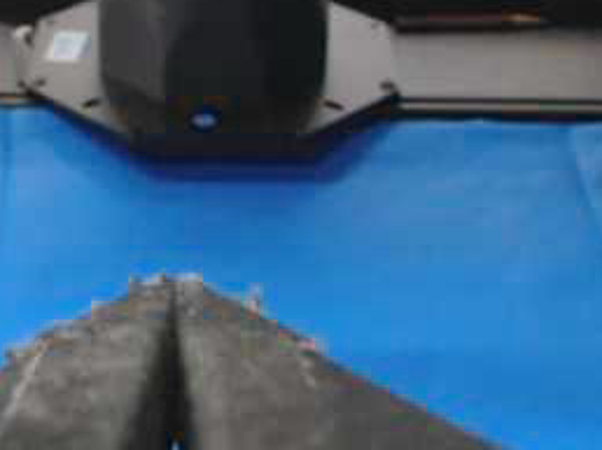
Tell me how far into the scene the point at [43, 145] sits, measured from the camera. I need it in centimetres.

Around 79.6 cm.

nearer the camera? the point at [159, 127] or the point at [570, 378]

The point at [570, 378].

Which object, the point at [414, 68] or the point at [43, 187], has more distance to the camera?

The point at [414, 68].

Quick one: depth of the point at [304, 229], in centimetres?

Around 73.6 cm.

